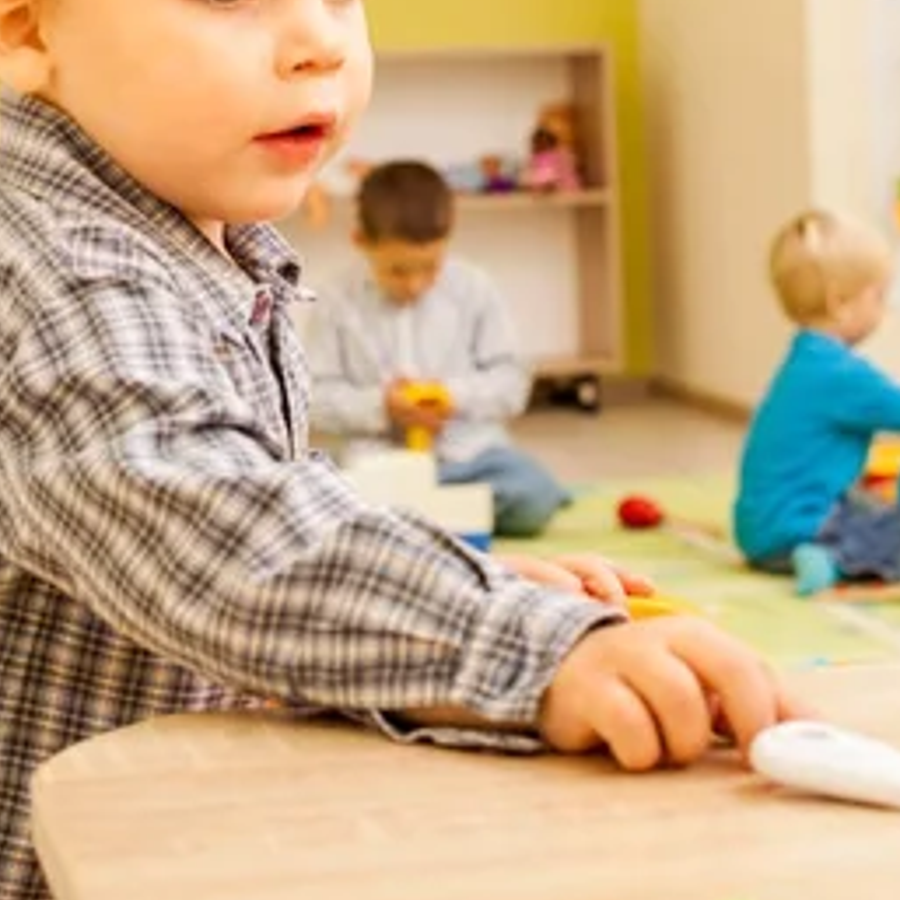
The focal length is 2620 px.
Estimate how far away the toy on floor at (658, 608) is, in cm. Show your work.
Edges: (626, 609), (691, 606)
True size ≈ 2.5 cm
Apparent size = √((691 - 626)² + (609 - 606)²) = 65 px
Depth = focal length · true size / apparent size = 2620 · 2.5 / 65 = 100.8 cm
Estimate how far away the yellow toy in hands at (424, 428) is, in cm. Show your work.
Edges: (425, 380), (425, 451)
True size ≈ 11.8 cm
Apparent size = 451 - 380 = 71 px
Depth = focal length · true size / apparent size = 2620 · 11.8 / 71 = 435.4 cm
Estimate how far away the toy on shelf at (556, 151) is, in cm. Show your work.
Edges: (554, 101), (554, 192)
True size ≈ 20.5 cm
Apparent size = 192 - 101 = 91 px
Depth = focal length · true size / apparent size = 2620 · 20.5 / 91 = 590.2 cm
